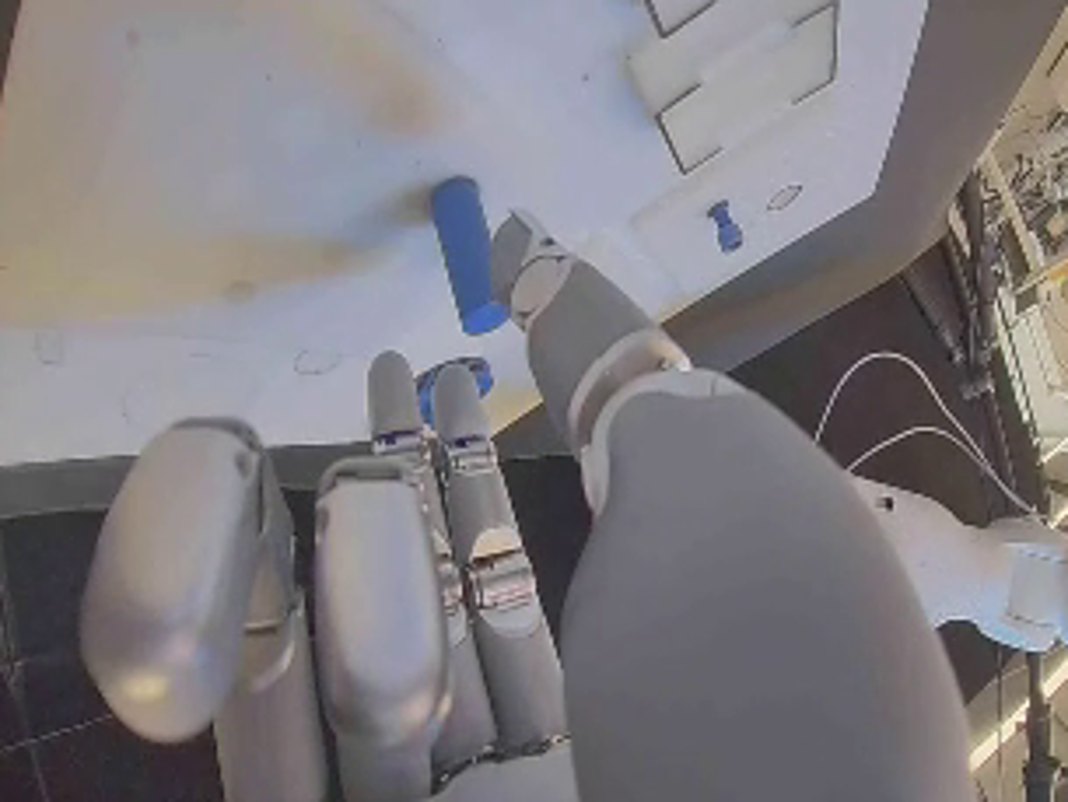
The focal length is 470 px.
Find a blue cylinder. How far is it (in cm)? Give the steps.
Location: (460, 211)
Edges: (449, 179), (487, 332)
Size in the image = √((487 − 449)² + (332 − 179)²) = 158 px
Physical size ≈ 4.4 cm
Distance from the camera = focal length × physical size ÷ size in the image = 470 × 4.4 ÷ 158 = 13.1 cm
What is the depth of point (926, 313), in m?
0.649
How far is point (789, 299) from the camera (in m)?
0.505
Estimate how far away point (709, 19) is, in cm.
11.1
